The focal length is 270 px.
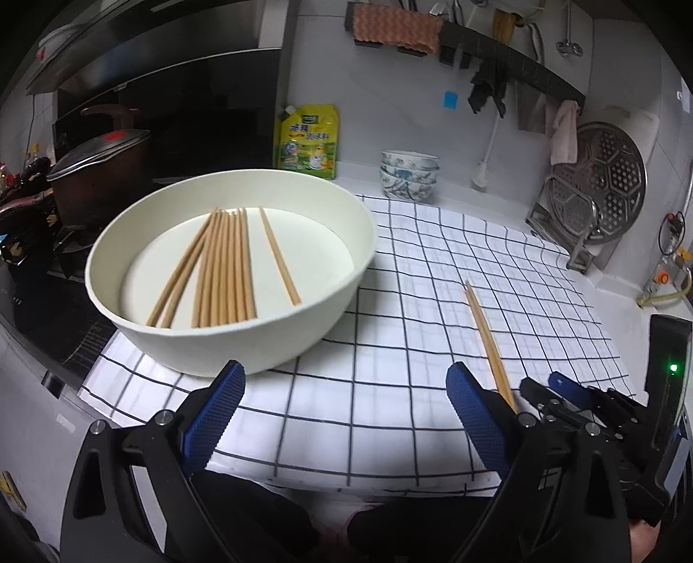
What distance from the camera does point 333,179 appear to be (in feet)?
1.865

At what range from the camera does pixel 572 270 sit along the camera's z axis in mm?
440

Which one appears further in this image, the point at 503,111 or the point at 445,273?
the point at 503,111

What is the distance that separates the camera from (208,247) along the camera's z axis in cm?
26.7

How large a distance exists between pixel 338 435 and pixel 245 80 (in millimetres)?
589

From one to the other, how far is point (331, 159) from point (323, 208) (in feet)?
0.911

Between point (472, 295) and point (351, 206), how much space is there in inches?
7.24

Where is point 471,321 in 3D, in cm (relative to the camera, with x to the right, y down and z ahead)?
(14.3, 3.6, 27.7)

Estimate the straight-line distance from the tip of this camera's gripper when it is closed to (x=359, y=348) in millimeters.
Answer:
103

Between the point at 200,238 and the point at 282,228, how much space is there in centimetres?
10.5

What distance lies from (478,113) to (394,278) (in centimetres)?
48.3

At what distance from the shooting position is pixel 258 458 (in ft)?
0.469

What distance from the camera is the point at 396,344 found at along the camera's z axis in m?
0.239

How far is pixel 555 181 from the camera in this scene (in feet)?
1.576

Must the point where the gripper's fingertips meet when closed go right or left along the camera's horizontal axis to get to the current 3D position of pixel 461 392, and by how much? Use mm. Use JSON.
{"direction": "right", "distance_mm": 47}

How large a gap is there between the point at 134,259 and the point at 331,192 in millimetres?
260

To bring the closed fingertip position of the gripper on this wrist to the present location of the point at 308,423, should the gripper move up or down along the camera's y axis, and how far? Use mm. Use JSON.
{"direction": "down", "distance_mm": 60}

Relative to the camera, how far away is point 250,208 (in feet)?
1.162

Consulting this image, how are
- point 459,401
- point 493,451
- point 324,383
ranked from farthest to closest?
point 324,383
point 459,401
point 493,451

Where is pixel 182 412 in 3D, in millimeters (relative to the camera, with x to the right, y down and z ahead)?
(-54, 40, 69)

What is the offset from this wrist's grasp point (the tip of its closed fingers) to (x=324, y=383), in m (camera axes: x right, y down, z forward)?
(-0.017, 0.039, 0.070)

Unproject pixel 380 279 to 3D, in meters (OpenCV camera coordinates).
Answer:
(0.041, -0.013, 0.310)

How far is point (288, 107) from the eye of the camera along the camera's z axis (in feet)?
1.548

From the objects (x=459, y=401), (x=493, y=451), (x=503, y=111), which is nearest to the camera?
(x=493, y=451)

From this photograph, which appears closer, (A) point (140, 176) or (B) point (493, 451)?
(B) point (493, 451)

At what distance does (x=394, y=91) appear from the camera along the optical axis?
45.0 centimetres

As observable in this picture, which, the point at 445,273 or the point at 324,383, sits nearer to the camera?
the point at 324,383
